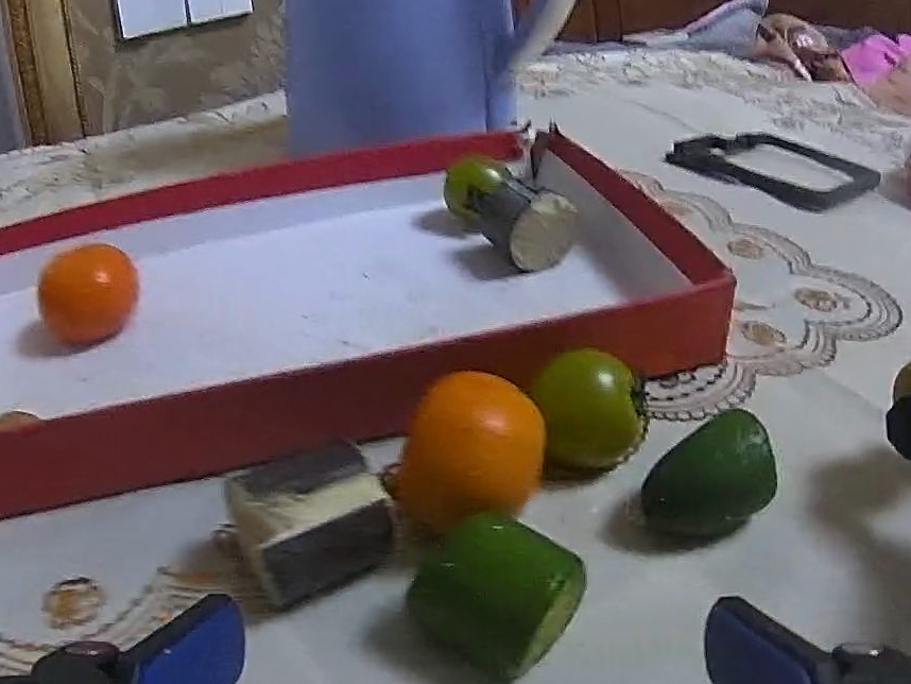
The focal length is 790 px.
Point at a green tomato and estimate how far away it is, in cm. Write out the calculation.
Location: (476, 174)
Edges: (449, 208), (491, 158)
Size in the image = √((491 - 449)² + (208 - 158)²) = 65 px
Actual size ≈ 3.2 cm
Depth = focal length · actual size / size in the image = 790 · 3.2 / 65 = 38.9 cm
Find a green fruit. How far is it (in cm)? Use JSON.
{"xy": [718, 476], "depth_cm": 20.2}
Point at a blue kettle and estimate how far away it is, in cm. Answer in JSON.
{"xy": [405, 40], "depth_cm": 41.2}
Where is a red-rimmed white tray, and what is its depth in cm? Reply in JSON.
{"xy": [305, 298], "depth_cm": 32.8}
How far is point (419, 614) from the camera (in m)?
0.177
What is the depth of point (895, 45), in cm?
140.0
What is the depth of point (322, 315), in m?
0.315
